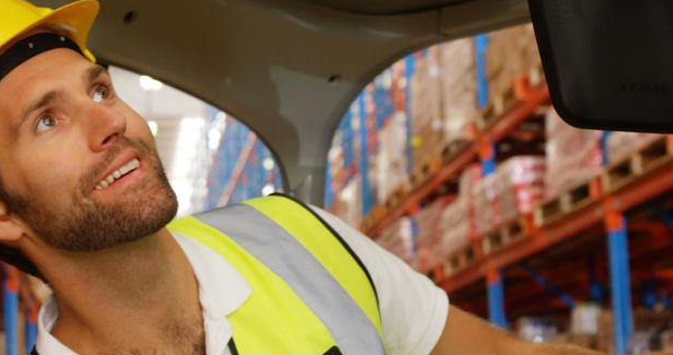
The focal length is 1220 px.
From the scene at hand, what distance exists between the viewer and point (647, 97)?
129 cm

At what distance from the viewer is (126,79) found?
2485cm

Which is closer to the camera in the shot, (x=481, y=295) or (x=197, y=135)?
(x=481, y=295)

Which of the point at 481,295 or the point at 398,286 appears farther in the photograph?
the point at 481,295

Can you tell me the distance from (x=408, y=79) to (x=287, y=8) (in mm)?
8033

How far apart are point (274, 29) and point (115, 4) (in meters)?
0.36

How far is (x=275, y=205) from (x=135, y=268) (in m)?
0.35

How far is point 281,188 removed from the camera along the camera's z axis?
2937 millimetres

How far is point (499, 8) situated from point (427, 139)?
726 cm

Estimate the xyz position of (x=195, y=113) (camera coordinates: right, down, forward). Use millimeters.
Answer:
(-3115, -1419, 27018)

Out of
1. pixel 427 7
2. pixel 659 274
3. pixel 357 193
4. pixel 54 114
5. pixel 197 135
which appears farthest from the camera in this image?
pixel 197 135

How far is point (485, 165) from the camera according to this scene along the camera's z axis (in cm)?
842

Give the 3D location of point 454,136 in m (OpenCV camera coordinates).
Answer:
(0.85, -0.30, 8.86)

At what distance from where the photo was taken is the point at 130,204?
1.84 metres

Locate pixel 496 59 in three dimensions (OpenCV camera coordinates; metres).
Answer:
(1.04, -0.77, 7.96)

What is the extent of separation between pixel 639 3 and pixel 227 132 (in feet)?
80.0

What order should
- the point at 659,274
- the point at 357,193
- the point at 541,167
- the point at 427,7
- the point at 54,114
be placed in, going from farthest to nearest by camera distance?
the point at 357,193
the point at 659,274
the point at 541,167
the point at 427,7
the point at 54,114

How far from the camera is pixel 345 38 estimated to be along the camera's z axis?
8.32ft

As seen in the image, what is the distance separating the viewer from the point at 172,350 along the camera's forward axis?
1.96 m

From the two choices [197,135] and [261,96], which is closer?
[261,96]

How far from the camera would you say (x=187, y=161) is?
3161 cm

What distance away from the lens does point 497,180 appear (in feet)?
26.6

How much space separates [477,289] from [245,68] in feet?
27.3
